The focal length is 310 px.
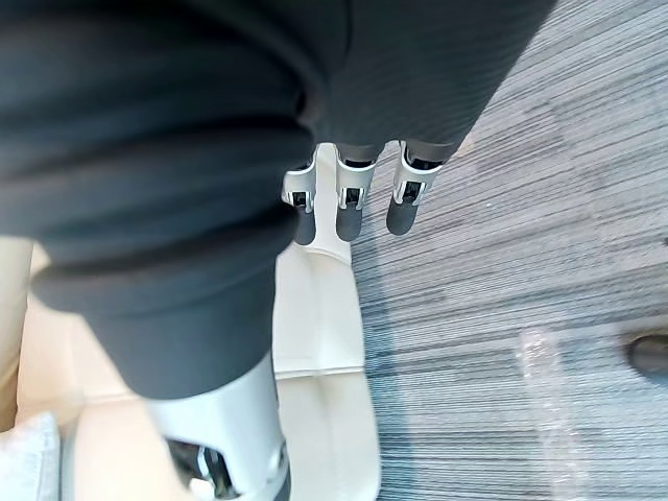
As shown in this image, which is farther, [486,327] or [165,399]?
[486,327]

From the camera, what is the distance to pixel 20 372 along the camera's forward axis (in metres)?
0.517

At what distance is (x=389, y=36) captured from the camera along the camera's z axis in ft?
0.177

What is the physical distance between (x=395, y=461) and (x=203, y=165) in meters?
0.652

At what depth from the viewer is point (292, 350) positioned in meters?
0.421

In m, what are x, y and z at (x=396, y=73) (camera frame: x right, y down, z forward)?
(0.014, -0.037, 0.062)

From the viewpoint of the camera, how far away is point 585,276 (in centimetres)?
45.2

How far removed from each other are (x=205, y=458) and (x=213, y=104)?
0.221 feet

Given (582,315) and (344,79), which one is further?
(582,315)

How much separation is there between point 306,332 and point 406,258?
0.264 metres

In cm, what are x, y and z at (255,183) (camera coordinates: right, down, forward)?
(-1.2, -1.4, 5.5)

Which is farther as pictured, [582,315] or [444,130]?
[582,315]

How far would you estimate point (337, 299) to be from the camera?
0.533m

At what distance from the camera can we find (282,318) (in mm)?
425

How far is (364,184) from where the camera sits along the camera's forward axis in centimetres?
15.7

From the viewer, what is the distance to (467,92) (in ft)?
0.231

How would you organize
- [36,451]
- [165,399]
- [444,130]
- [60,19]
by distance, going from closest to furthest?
1. [60,19]
2. [165,399]
3. [444,130]
4. [36,451]

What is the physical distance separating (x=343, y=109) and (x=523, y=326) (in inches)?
20.93

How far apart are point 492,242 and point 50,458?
0.677 m

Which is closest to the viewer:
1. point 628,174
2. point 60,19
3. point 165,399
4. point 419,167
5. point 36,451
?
point 60,19

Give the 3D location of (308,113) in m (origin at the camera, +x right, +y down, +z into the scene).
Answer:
(-0.003, -0.029, 0.062)

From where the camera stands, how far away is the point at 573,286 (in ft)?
1.506

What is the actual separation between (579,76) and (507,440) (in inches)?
22.68
